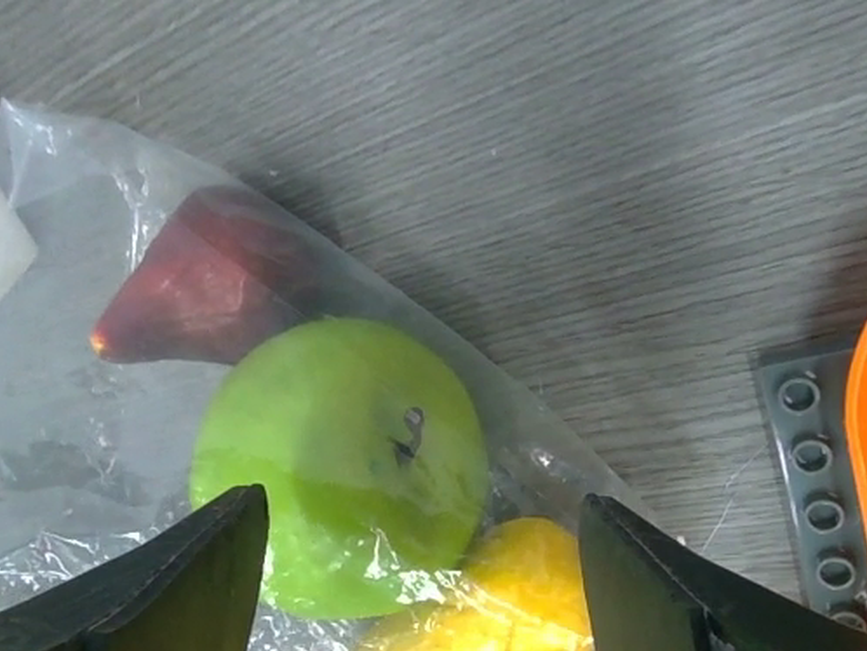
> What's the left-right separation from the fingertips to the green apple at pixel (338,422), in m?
Left 0.019 m
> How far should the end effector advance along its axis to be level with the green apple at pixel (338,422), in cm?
About 3.1 cm
